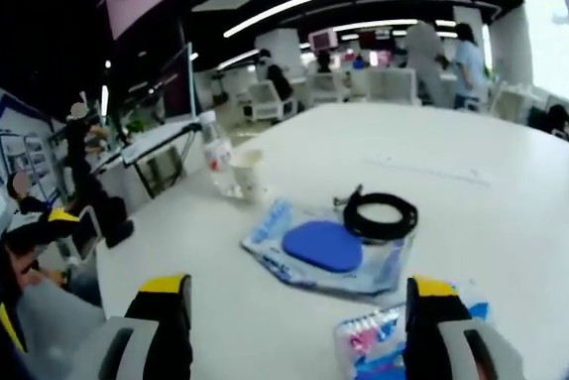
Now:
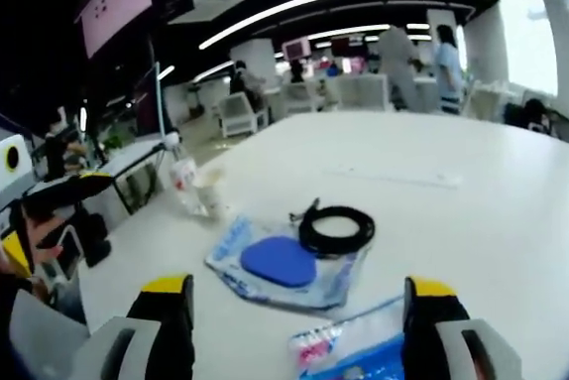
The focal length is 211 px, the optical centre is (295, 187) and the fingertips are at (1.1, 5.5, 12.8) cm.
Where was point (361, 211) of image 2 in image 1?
[404, 200]
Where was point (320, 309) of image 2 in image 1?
[369, 294]
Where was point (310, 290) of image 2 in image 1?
[358, 275]
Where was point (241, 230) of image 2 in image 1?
[281, 214]
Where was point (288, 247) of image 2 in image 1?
[333, 231]
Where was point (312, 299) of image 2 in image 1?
[361, 284]
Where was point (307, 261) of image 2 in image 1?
[353, 246]
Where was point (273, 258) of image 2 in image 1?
[317, 242]
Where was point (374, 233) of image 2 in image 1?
[417, 222]
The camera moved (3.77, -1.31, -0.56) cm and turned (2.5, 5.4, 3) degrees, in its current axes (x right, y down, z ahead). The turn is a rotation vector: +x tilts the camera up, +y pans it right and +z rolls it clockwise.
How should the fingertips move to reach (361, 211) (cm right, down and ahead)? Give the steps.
Same point in image 1: (404, 200)
Lens distortion: too large to triangulate
Estimated depth ≈ 31.5 cm
Right of the camera ≈ 10.3 cm
Down from the camera ≈ 3.9 cm
Offset = (right, down, depth) − fingertips = (10.3, 3.9, 31.5) − (1.1, 5.5, 12.8) = (9.2, -1.6, 18.7) cm
Between the fingers? no
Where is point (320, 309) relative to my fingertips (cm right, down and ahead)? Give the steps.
Same point in image 1: (369, 294)
Lens distortion: too large to triangulate
Estimated depth ≈ 18.9 cm
Right of the camera ≈ 2.6 cm
Down from the camera ≈ 12.5 cm
Offset = (right, down, depth) − fingertips = (2.6, 12.5, 18.9) − (1.1, 5.5, 12.8) = (1.5, 7.0, 6.1) cm
Between the fingers? no
